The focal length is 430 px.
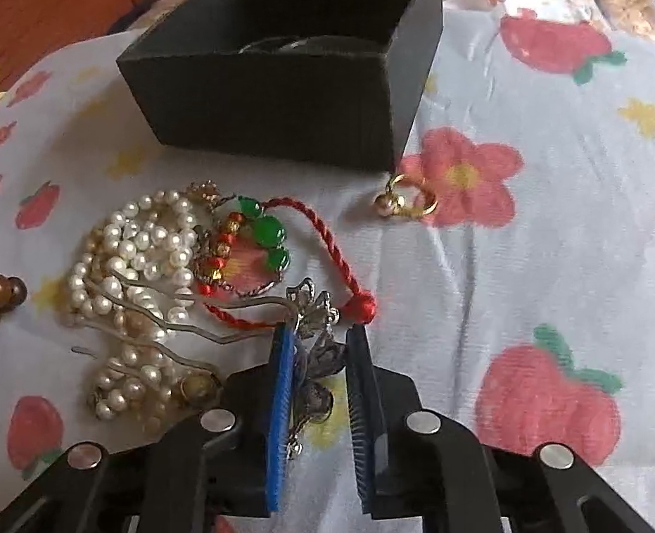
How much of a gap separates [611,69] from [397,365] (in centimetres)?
21.2

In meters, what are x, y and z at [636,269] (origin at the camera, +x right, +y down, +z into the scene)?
(0.115, 0.004, 0.132)

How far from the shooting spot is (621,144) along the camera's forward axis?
164mm

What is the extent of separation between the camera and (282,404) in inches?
3.50

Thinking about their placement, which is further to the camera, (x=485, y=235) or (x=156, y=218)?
(x=156, y=218)

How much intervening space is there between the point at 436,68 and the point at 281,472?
210 millimetres

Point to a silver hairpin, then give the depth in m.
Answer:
(315, 355), 0.126 m

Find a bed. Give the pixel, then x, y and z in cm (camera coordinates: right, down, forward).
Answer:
(638, 283), at (11.4, 0.9, 13.0)

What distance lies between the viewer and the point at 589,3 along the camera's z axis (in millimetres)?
719

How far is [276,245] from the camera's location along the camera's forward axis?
0.16 m

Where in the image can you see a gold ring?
(407, 203)

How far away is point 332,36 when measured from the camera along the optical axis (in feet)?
0.71

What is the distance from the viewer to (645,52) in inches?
7.83

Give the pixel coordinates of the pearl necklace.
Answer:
(131, 263)

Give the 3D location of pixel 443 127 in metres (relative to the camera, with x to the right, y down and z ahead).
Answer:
(0.053, -0.063, 0.186)

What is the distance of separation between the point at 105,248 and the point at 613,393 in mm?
197

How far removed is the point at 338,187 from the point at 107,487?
14.1 centimetres

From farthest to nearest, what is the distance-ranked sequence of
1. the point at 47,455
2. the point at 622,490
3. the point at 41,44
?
1. the point at 41,44
2. the point at 47,455
3. the point at 622,490

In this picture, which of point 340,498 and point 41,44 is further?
point 41,44

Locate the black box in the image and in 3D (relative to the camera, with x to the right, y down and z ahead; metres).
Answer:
[293, 100], at (-0.013, -0.063, 0.155)

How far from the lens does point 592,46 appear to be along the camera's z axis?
20.7 centimetres

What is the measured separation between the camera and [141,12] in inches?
38.29
